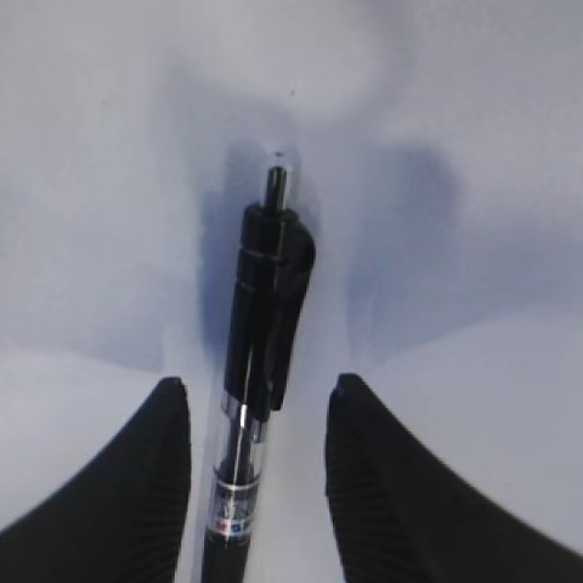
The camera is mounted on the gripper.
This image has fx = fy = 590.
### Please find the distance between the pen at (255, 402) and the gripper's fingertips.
About 13 millimetres

